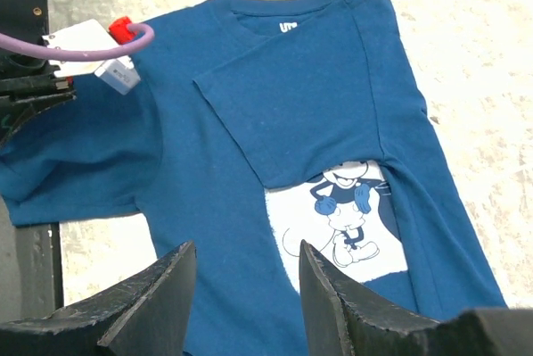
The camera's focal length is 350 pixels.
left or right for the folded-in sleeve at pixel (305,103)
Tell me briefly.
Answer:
Looks like right.
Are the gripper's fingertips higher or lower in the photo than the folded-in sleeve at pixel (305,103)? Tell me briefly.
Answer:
In the photo, the gripper's fingertips appear lower than the folded-in sleeve at pixel (305,103).
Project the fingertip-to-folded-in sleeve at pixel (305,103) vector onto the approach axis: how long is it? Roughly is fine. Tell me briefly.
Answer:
0.26 m along the approach axis.
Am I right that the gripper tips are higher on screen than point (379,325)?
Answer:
Yes.
